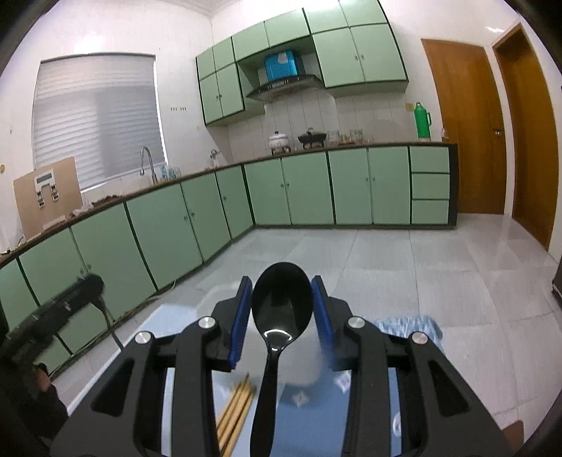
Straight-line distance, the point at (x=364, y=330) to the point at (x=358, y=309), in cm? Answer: around 108.3 cm
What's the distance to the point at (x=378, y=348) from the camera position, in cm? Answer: around 6.3 cm
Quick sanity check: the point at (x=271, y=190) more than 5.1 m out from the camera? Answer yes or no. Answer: no
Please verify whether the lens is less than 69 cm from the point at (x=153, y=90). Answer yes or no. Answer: no
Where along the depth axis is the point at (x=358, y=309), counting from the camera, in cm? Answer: around 102.0 cm
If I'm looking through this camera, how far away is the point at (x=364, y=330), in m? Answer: around 0.073 m
